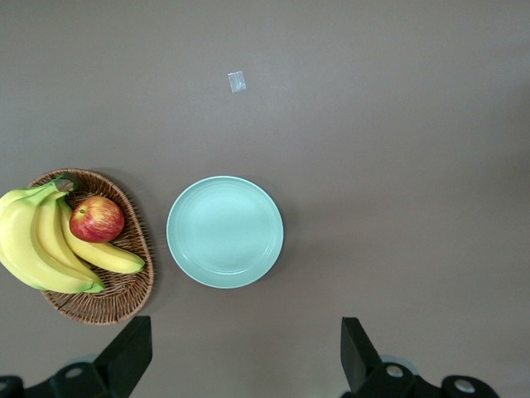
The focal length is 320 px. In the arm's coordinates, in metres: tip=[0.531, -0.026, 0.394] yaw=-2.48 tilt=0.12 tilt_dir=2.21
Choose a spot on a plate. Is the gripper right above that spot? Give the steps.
Plate: pixel (224, 230)
Where the gripper would land: (261, 193)
Gap right in the picture ≈ -0.066 m
Gap up in the picture ≈ -0.069 m
Picture right, in the arm's axes = (cos(yaw), sin(yaw)) = (cos(-2.48), sin(-2.48)) = (-0.789, -0.614)
Picture up, in the arm's axes = (-sin(yaw), cos(yaw)) = (0.614, -0.789)
Move = gap right × picture right + gap up × picture up = -0.066 × (-0.789, -0.614) + (-0.069) × (0.614, -0.789) = (0.010, 0.095) m
New position = tip + move = (0.531, -0.026) + (0.010, 0.095) = (0.541, 0.069) m
Distance to move = √(0.010² + 0.095²) = 0.096 m
Lined up (within 0.02 m)? 0.096 ≥ 0.02, so no
